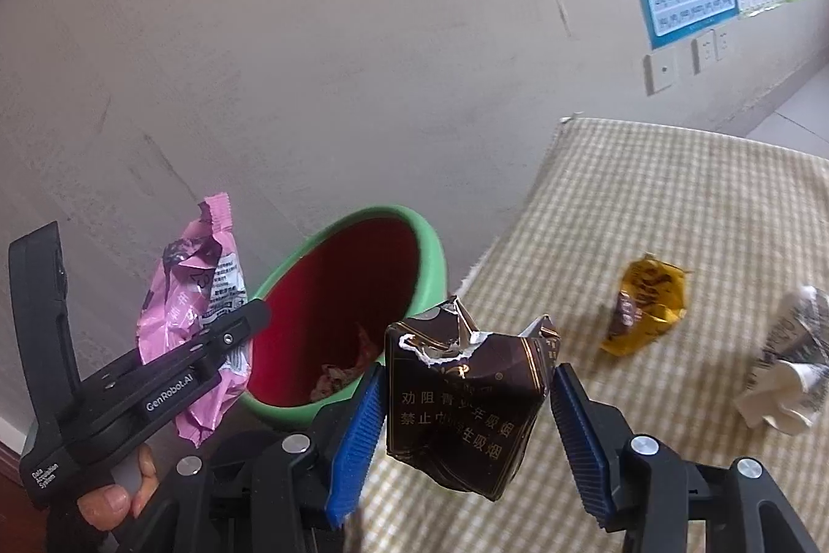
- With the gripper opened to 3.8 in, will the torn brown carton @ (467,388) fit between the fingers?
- yes
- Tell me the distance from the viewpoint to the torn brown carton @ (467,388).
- approx. 4.1 in
